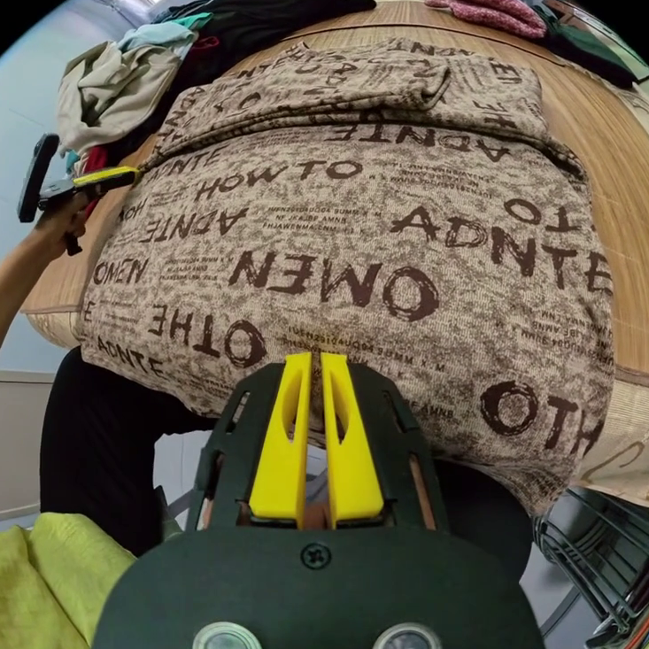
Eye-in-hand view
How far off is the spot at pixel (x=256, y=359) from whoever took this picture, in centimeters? Roughly 19.2 centimeters
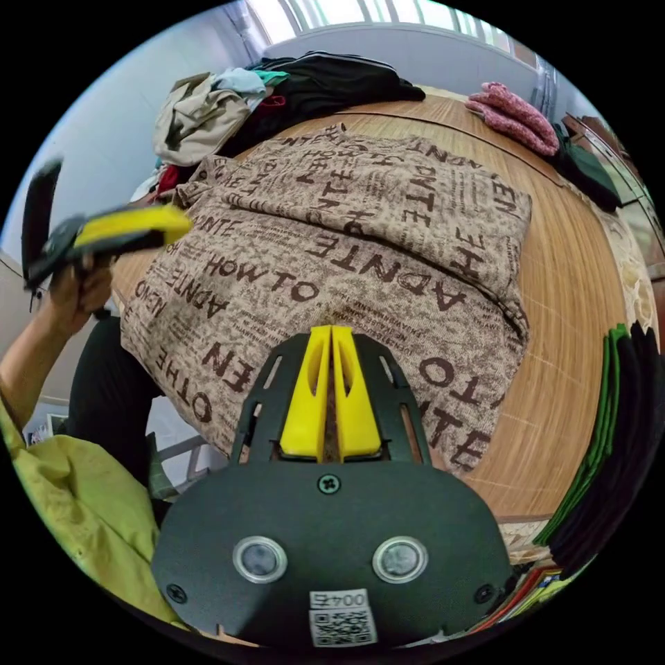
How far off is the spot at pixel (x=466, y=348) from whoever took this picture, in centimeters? Roughly 15.6 centimeters
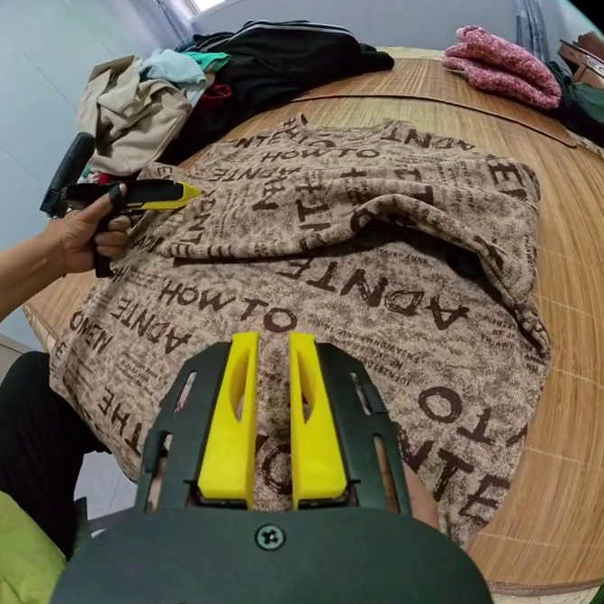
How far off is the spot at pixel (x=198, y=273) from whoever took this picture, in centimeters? Roughly 30.1 centimeters
